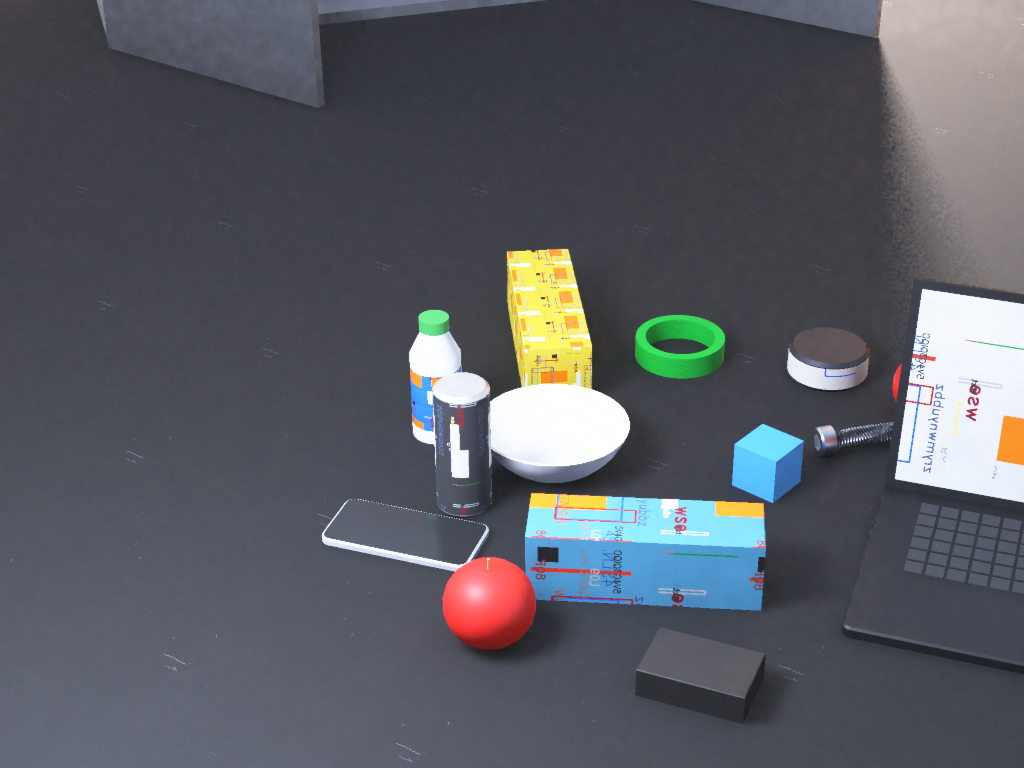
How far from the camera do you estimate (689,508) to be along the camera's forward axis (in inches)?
62.27

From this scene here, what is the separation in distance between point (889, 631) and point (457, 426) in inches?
16.78

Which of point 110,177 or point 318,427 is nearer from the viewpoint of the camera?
point 318,427

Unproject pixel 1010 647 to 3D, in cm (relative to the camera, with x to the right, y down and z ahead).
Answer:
(42.1, 22.3, 150.3)

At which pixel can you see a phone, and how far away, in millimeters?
(405,534), 1657 millimeters

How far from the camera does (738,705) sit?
1435mm

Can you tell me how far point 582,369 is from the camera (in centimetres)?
184.1

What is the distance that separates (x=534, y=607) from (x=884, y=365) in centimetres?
60.3

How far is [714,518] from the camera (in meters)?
1.568

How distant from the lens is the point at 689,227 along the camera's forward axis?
2.218 metres

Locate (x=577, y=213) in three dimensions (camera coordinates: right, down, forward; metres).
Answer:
(0.083, -0.216, 2.255)

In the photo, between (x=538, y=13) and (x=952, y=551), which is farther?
(x=538, y=13)

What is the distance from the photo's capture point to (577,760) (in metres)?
1.410

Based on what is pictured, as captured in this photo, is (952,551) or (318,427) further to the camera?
(318,427)

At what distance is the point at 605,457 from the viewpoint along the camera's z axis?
5.587 ft

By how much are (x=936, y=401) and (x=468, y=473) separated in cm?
44.4

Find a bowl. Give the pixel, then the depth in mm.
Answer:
(556, 431), 1805 mm

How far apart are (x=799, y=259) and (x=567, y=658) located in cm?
79.2

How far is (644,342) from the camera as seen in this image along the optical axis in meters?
1.926
